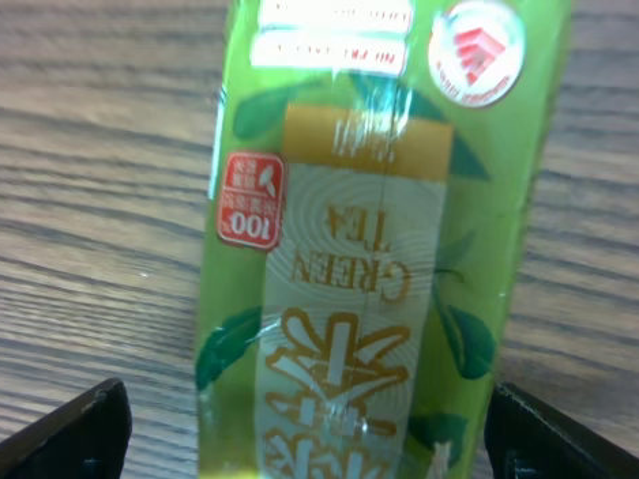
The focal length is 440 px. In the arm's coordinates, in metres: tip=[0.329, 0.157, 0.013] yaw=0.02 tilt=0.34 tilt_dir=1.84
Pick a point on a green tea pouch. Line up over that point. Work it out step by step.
Green tea pouch: pixel (388, 93)
Spot straight below the gripper: (304, 405)
Offset right in the picture: about 0.015 m
Offset up in the picture: about 0.061 m
Picture right, in the arm's axes = (cos(yaw), sin(yaw)) = (cos(0.02), sin(0.02)) = (1.000, 0.020)
Picture up, in the arm's axes = (-sin(yaw), cos(yaw)) = (-0.020, 1.000)
Move = offset right * picture right + offset up * picture up = 0.015 * (1.000, 0.020) + 0.061 * (-0.020, 1.000) = (0.014, 0.061) m
Goal = tip + move = (0.329, 0.157) + (0.014, 0.061) = (0.343, 0.218) m
Distance to move = sqrt(0.014^2 + 0.061^2) = 0.063 m
Lined up before the move (within 0.02 m)? 0.063 >= 0.02, so no
